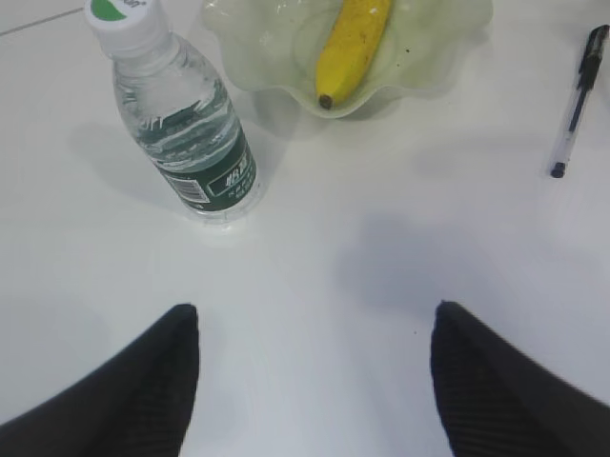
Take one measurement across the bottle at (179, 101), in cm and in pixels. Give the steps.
Physical span ≈ 5.5 cm
Edge pixels: (125, 124), (222, 84)
Span in pixels = √((222 − 125)² + (124 − 84)²) = 105 px
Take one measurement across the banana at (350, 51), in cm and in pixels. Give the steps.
Physical span ≈ 3.7 cm
Edge pixels: (327, 41), (371, 60)
Span in pixels = √((371 − 327)² + (60 − 41)²) = 48 px
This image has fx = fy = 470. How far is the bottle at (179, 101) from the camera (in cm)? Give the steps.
Distance from the camera = focal length × physical span / span in pixels = 470 × 5.5 / 105 = 24.6 cm
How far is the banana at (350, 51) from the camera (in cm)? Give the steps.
Distance from the camera = focal length × physical span / span in pixels = 470 × 3.7 / 48 = 36.2 cm
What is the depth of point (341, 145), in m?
0.368
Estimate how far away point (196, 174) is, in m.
0.277
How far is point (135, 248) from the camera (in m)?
0.345
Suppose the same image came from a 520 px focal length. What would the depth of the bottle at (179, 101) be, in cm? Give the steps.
Distance from the camera = focal length × physical span / span in pixels = 520 × 5.5 / 105 = 27.2 cm
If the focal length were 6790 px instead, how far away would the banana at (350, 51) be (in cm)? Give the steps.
Distance from the camera = focal length × physical span / span in pixels = 6790 × 3.7 / 48 = 523.4 cm
